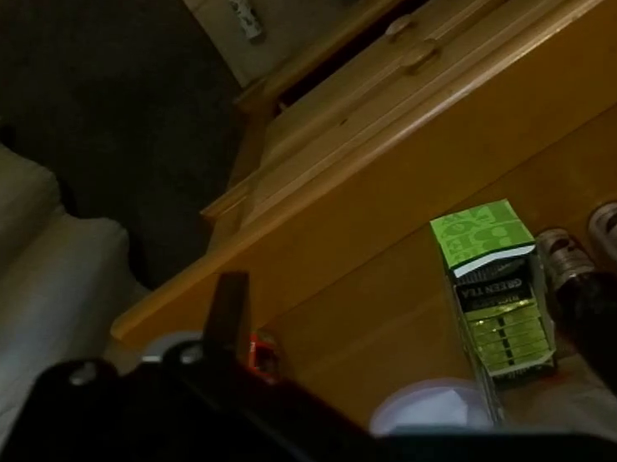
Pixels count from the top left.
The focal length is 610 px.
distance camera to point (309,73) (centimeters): 110.6
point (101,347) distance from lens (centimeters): 129.1
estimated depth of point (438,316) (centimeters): 61.0
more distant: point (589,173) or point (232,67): point (232,67)
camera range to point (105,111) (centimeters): 140.5
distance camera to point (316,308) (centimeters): 61.3
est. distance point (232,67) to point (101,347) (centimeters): 66.9
